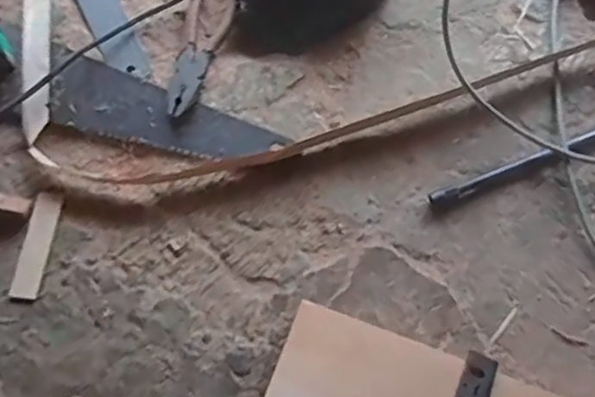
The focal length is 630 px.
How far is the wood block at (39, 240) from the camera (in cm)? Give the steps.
Endpoints: (51, 193), (21, 300)
True span ≈ 10.3 cm
Span in pixels = sqrt((51 - 21)^2 + (300 - 193)^2) = 111 px
Distance = focal length * true span / span in pixels = 630 * 10.3 / 111 = 58.5 cm
